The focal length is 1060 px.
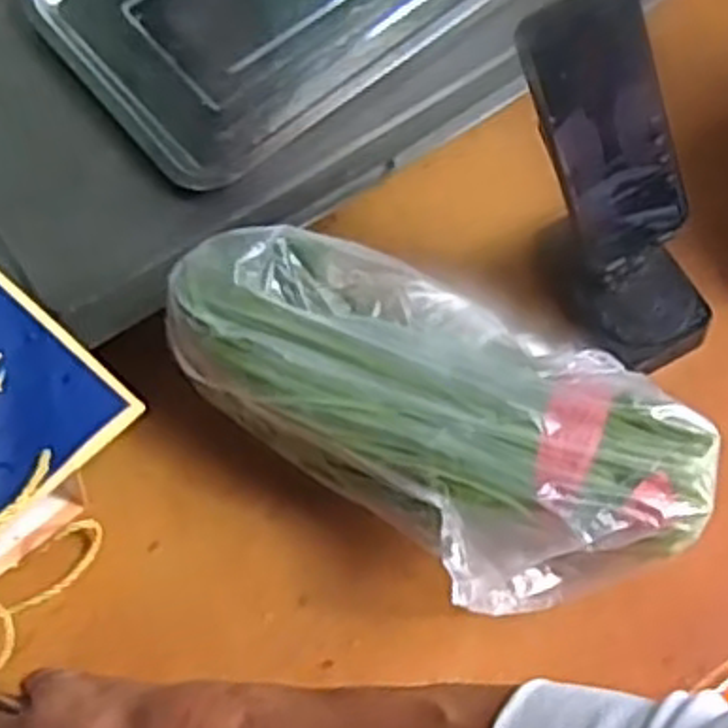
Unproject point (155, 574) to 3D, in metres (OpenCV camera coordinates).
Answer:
(-0.135, 0.138, 0.708)

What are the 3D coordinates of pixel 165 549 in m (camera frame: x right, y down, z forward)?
(-0.130, 0.123, 0.716)

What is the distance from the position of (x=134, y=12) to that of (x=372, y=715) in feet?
2.158

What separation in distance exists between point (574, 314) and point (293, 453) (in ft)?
0.706

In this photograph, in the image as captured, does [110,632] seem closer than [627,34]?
No

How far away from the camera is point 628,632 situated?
65.4 centimetres

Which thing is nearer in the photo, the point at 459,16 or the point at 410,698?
the point at 410,698

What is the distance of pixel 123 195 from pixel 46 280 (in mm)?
85

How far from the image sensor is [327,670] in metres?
0.670

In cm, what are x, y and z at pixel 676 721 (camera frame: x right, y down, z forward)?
(10.7, 12.2, 35.1)

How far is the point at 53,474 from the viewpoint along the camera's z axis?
2.229 ft

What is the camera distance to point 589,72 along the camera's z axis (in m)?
0.609

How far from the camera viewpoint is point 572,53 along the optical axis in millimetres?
604

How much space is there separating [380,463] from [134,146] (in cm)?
35.1

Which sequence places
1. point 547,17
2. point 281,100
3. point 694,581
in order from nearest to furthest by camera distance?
point 547,17, point 694,581, point 281,100

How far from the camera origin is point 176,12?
2.859ft

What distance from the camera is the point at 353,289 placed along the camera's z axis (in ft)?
2.161

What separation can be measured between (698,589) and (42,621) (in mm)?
419

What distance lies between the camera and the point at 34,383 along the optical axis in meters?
0.698

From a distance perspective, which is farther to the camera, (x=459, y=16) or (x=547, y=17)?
(x=459, y=16)

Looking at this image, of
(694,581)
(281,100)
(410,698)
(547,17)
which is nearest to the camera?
(410,698)

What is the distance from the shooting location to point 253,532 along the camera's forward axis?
2.353ft

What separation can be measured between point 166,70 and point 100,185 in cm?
11.5
